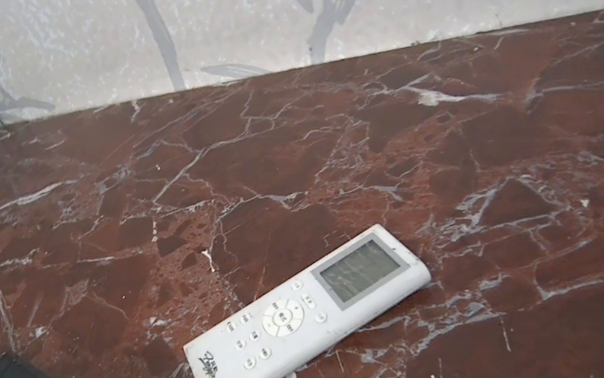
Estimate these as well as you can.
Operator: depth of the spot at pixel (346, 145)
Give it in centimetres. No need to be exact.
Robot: Maybe 42 centimetres.
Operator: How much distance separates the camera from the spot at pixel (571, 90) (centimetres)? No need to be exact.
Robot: Estimated at 40 centimetres.
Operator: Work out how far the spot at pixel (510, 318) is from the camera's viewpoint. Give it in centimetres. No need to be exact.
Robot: Looks like 26 centimetres.
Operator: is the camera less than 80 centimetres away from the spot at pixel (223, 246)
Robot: yep
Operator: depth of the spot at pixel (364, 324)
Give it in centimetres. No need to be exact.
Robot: I'd estimate 27 centimetres.
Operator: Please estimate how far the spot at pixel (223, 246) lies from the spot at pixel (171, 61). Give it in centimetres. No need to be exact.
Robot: ~37 centimetres
